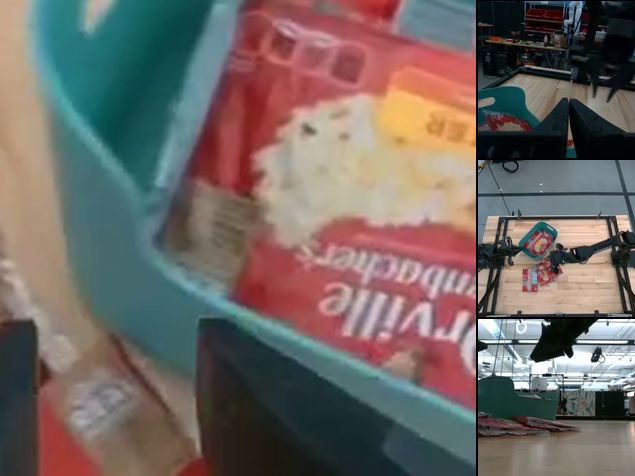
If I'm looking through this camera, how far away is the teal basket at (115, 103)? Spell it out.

Eleven inches

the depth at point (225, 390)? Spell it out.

Four inches

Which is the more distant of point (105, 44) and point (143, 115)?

Point (143, 115)

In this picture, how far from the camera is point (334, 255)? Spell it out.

Nine inches

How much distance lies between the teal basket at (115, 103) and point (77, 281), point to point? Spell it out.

Three inches

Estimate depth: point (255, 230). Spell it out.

Nine inches

